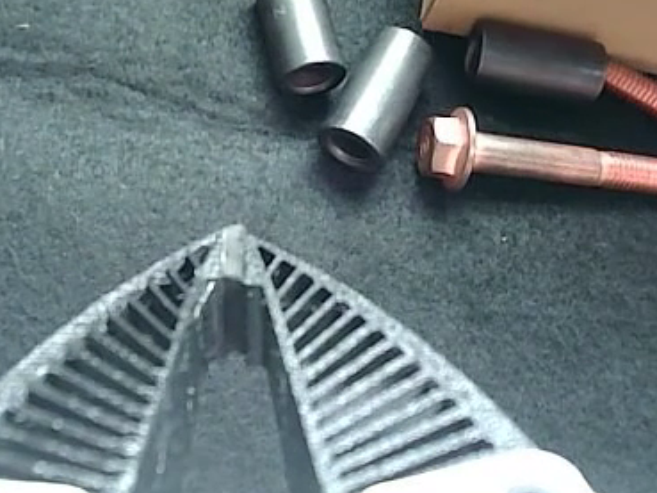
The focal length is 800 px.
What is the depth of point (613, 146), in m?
0.205
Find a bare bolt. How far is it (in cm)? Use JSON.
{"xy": [558, 161], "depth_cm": 18.9}
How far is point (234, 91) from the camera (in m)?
0.194
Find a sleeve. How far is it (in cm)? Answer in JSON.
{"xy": [536, 61], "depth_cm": 19.6}
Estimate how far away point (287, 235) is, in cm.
18.0
